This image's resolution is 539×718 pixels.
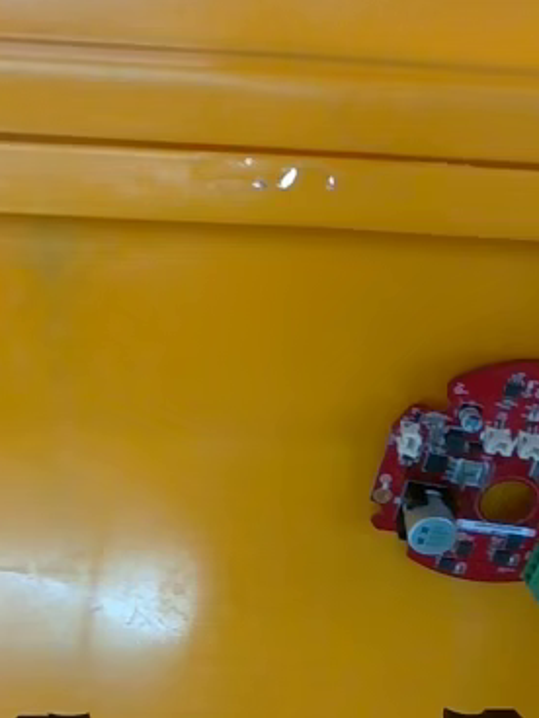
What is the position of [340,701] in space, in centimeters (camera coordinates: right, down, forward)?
(2.8, 13.3, 29.3)

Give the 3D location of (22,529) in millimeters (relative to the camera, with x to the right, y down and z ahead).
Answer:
(-85, 59, 264)

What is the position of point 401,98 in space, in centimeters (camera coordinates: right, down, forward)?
(2.7, -5.4, 15.9)

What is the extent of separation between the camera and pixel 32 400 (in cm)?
24.8

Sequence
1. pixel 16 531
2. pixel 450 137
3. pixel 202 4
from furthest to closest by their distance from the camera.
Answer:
pixel 16 531
pixel 202 4
pixel 450 137

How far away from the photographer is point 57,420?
0.250 meters

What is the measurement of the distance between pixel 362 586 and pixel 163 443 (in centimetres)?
9.0

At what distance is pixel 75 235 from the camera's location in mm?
230

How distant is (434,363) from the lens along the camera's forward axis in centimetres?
24.7

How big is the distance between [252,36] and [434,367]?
11.4 centimetres

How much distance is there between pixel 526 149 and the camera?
163mm

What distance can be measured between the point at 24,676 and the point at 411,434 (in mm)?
174

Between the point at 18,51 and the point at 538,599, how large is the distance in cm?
23.7

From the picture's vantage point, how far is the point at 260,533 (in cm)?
26.7

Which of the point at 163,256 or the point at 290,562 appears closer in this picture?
the point at 163,256

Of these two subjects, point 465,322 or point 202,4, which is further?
point 465,322

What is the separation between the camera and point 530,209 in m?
0.167

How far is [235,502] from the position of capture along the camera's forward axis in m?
0.262

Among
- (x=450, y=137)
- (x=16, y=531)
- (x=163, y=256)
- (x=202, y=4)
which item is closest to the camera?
(x=450, y=137)

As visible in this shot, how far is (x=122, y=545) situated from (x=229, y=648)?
59mm

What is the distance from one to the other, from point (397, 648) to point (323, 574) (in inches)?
1.76

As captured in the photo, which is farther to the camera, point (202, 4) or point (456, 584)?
point (456, 584)

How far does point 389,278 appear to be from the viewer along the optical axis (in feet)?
0.776
